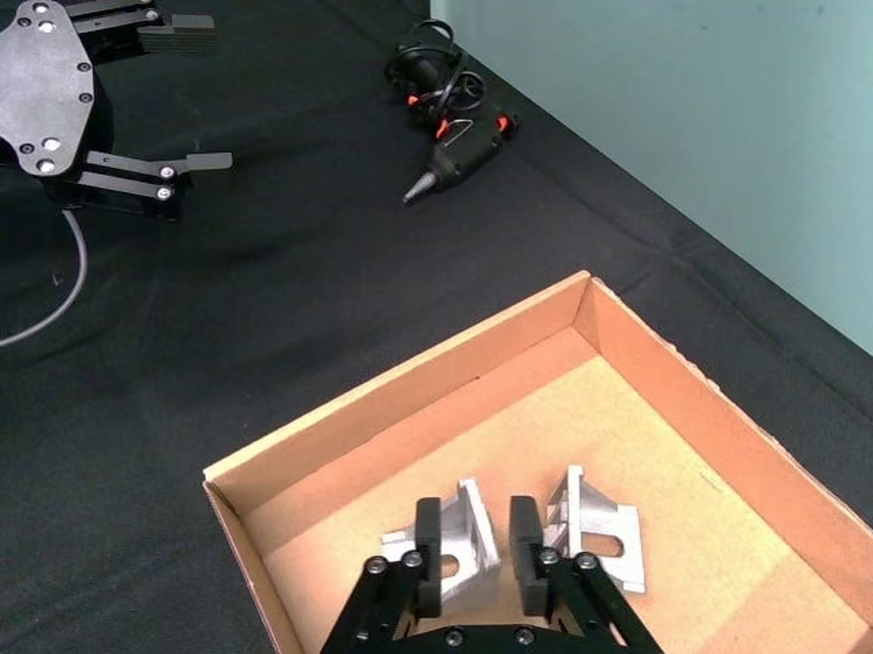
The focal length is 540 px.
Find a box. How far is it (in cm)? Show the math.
Pixel: (759, 562)
Edge pixels: (216, 463), (797, 463)
Size in pixels = 797 - 216 = 581 px
Actual size ≈ 23.1 cm
Distance = focal length * actual size / size in pixels = 540 * 23.1 / 581 = 21.5 cm
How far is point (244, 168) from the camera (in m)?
0.370
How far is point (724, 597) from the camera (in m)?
0.219
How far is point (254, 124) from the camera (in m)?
0.401
